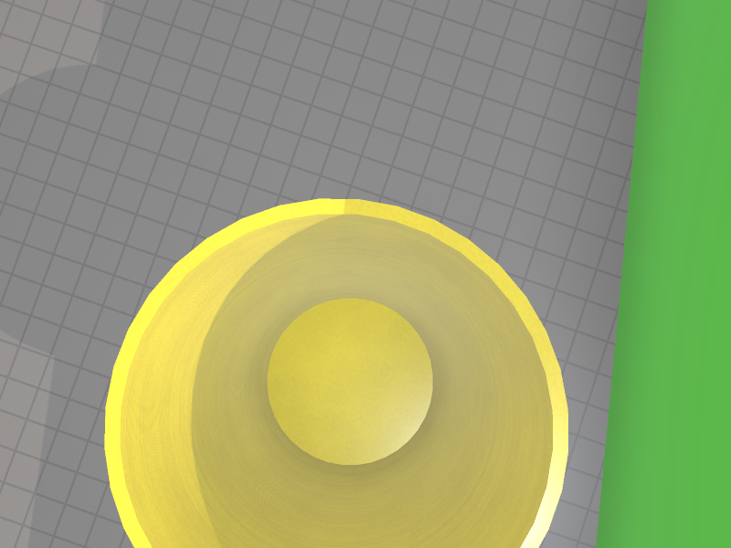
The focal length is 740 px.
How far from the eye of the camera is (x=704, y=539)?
0.176 m

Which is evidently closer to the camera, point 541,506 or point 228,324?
point 541,506

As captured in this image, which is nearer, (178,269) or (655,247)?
(178,269)

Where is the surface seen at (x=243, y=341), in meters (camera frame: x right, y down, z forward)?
(-0.035, 0.019, 0.212)

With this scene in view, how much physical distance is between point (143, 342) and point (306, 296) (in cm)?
9.0

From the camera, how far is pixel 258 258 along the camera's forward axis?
0.164m

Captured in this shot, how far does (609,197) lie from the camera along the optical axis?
0.848 feet

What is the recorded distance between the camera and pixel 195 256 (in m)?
0.144

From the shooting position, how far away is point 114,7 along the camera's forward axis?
26.3 cm

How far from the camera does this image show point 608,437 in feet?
0.825

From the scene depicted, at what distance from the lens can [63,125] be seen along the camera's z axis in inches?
10.26

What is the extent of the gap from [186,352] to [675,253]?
14.0 centimetres

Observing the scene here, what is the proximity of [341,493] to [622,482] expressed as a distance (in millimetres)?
90

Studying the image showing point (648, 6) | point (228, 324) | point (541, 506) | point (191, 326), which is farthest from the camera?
point (648, 6)

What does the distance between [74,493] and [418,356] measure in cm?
12.7

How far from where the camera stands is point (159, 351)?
154mm

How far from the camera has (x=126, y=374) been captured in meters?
0.142

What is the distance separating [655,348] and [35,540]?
214 millimetres

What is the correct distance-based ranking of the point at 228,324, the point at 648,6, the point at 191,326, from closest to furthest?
1. the point at 191,326
2. the point at 228,324
3. the point at 648,6

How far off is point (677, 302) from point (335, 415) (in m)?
0.114

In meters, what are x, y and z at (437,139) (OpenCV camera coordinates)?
(0.025, -0.048, 0.260)

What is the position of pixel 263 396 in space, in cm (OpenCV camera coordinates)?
(-3.4, 4.1, 24.4)
